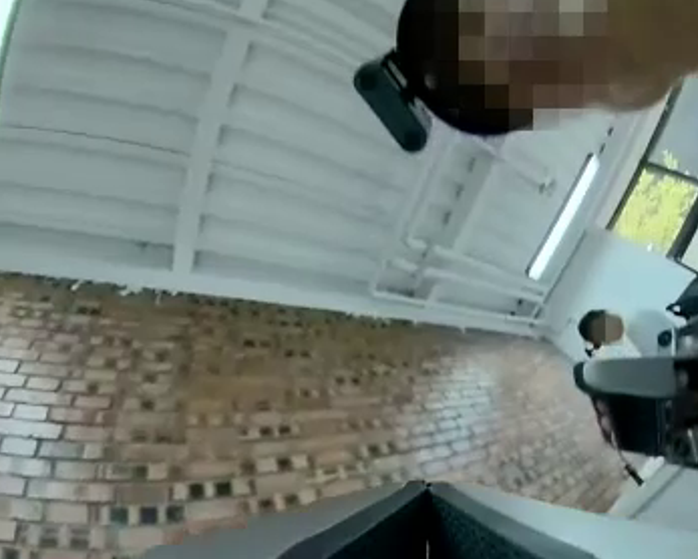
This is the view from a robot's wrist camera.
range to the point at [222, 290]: 161 cm
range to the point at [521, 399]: 154 cm
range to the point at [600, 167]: 234 cm
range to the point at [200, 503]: 63 cm
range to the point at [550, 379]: 192 cm
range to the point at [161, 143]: 153 cm
